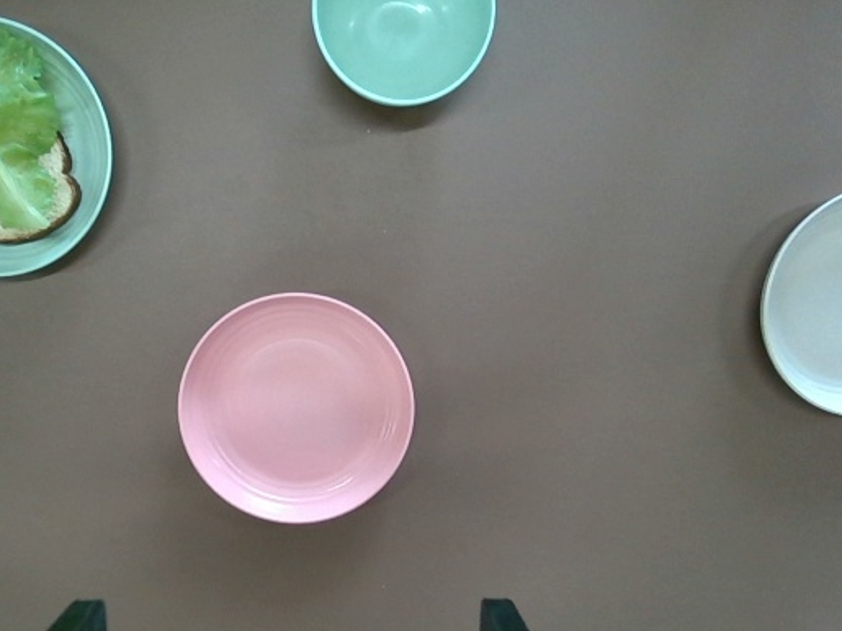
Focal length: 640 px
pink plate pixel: (296, 409)
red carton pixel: Can't see any red carton
